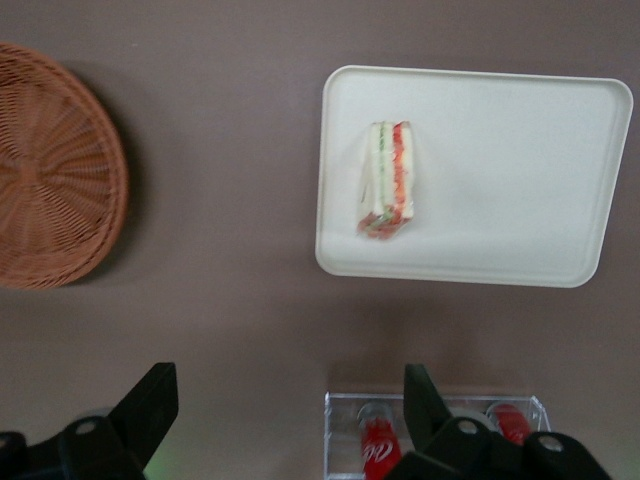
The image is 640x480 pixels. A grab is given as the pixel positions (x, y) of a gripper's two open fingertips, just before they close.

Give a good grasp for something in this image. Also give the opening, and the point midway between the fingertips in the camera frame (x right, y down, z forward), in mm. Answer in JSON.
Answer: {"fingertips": [[362, 181], [418, 187]], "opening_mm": 70, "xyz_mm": [84, -76, 485]}

